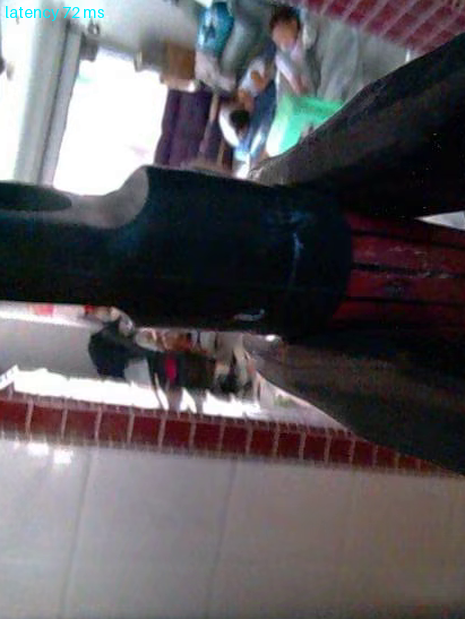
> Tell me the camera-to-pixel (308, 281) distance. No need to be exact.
About 65 mm.
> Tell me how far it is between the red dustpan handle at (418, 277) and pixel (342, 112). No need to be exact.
28 mm or so.
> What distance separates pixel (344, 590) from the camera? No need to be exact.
It's about 830 mm away.
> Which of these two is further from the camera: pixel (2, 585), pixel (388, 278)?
Pixel (2, 585) sits farther back.
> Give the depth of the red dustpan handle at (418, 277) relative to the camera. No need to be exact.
Estimated at 72 mm.
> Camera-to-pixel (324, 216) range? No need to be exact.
The depth is 66 mm.
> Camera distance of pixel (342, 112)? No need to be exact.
It's about 63 mm away.
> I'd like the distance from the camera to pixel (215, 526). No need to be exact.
Estimated at 744 mm.
